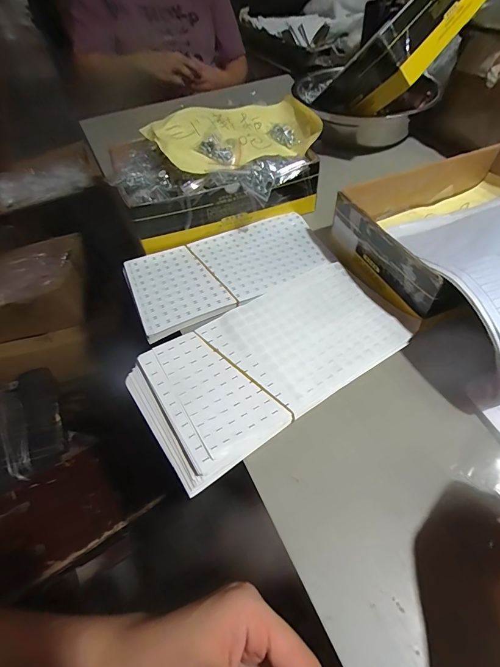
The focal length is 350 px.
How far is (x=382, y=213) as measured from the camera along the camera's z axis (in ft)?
1.467

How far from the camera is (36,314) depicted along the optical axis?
922 millimetres

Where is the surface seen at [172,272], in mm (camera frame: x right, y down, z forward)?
(-93, -73, 419)

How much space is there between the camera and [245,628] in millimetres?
204

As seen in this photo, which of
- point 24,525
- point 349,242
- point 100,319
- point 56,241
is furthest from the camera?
point 56,241

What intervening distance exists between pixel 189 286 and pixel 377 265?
211mm

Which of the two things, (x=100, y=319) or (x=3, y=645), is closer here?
(x=3, y=645)

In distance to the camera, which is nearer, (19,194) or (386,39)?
(386,39)

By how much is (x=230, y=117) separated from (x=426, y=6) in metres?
0.293

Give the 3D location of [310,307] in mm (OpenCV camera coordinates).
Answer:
(63, -27, 365)

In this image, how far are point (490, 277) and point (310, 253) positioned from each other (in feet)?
0.650

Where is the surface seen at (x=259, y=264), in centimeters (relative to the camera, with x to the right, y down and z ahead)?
(1.1, -8.4, 42.3)

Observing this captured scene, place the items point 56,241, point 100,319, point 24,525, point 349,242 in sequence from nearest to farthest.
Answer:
point 349,242 < point 24,525 < point 100,319 < point 56,241

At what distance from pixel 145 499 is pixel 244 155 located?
0.514 meters

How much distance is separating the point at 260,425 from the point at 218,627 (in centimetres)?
13.1

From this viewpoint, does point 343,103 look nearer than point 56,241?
Yes

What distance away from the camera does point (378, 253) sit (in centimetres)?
36.2

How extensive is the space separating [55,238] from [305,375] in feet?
3.300

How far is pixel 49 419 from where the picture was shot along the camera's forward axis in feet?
2.067

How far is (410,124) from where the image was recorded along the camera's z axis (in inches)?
24.03

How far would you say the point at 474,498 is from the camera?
0.844 feet

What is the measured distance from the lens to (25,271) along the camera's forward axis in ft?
3.339

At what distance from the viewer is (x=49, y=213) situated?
927 mm
